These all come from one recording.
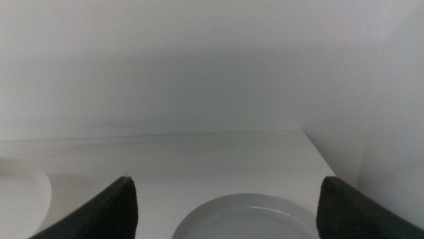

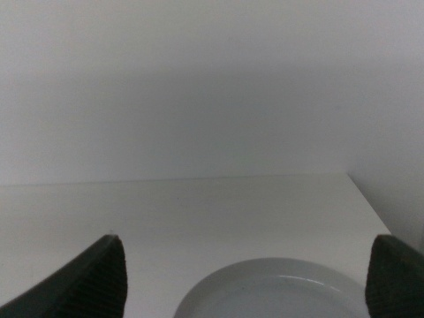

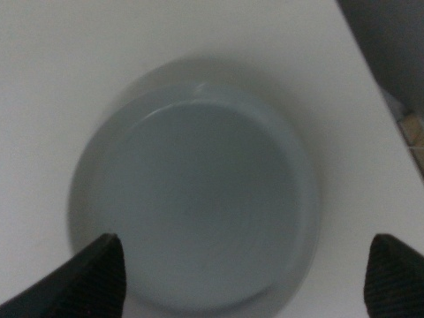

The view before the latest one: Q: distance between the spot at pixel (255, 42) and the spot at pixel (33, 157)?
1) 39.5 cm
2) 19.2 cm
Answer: 1
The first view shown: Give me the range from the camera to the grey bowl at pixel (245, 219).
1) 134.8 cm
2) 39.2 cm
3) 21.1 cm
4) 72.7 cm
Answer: 2
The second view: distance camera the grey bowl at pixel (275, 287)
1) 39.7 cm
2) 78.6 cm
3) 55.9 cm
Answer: 1
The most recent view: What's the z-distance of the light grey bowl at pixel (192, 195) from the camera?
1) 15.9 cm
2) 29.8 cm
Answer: 2
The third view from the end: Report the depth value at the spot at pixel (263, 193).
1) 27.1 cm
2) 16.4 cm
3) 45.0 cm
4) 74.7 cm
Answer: 3
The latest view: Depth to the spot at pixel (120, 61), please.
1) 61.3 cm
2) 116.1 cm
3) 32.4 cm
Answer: 3
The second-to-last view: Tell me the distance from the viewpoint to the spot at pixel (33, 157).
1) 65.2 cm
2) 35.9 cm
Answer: 1
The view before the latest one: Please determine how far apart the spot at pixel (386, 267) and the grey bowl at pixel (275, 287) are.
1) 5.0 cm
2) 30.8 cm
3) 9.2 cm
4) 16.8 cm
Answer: 2
